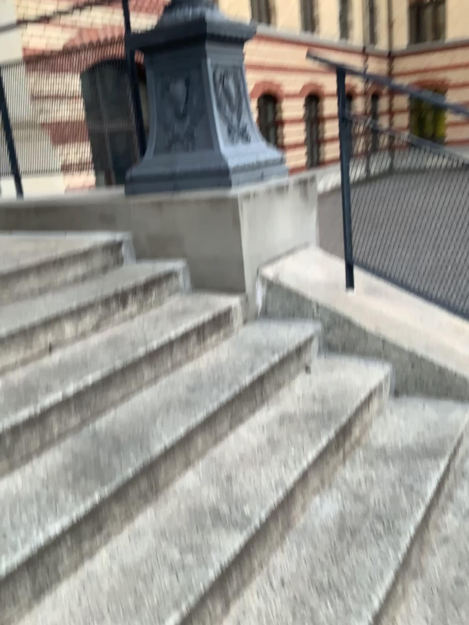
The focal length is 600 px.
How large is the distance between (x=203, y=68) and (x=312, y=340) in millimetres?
1382

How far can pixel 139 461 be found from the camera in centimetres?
170

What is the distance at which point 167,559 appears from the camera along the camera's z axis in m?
1.49

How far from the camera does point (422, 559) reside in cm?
180

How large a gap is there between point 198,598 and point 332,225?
2189mm

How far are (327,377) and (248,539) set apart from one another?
987 mm

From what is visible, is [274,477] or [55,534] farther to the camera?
[274,477]

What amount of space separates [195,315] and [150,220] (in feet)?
2.21

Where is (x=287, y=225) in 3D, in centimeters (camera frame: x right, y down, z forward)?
(27, -44, 305)

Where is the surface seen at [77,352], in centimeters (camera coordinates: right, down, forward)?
(-55, 14, 209)

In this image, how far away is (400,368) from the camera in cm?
259

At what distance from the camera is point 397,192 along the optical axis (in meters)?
2.63

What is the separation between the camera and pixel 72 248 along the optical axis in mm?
2675

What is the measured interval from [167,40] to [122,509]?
7.16ft

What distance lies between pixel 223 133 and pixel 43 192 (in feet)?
4.80

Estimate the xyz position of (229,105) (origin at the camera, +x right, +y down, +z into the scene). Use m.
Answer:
(-0.03, -1.01, 2.92)

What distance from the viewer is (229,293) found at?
274cm

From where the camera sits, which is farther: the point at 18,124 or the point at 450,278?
the point at 18,124

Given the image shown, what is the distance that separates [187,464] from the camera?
1834 millimetres

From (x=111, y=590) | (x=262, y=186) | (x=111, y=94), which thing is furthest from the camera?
(x=111, y=94)

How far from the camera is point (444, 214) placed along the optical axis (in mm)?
2538

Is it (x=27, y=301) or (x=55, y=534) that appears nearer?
(x=55, y=534)

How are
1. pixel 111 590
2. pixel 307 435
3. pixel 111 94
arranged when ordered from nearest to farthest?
pixel 111 590, pixel 307 435, pixel 111 94
